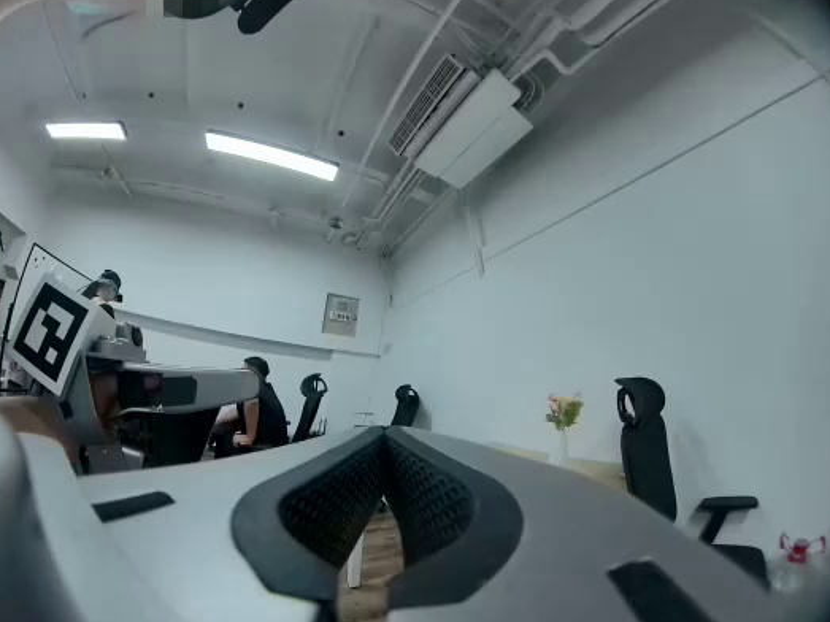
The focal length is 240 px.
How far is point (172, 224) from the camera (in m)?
2.387
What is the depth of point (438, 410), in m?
2.052
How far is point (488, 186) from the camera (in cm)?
195.3
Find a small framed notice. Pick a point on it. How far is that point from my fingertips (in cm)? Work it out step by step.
Where the fingertips would meet: at (373, 425), depth ≈ 10.7 cm
Small framed notice: at (343, 314), depth ≈ 317.8 cm
Ahead = object depth − fingertip depth = 317.8 − 10.7 = 307.1 cm
Right of the fingertips ≈ -59.1 cm
Down from the fingertips ≈ -3.4 cm
Distance = √(ahead² + right² + down²) = √(307.1² + (-59.1)² + (-3.4)²) = 312.8 cm
